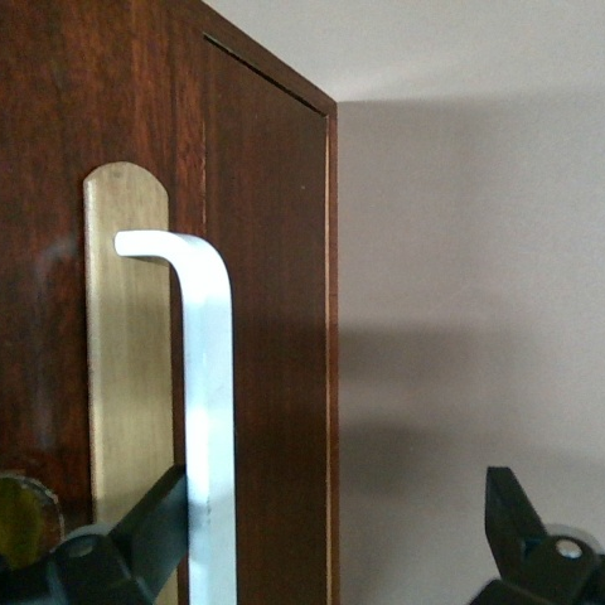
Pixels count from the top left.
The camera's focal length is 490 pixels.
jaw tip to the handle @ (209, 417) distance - 0.055 meters
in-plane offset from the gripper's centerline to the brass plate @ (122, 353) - Left 0.067 meters, up 0.049 meters
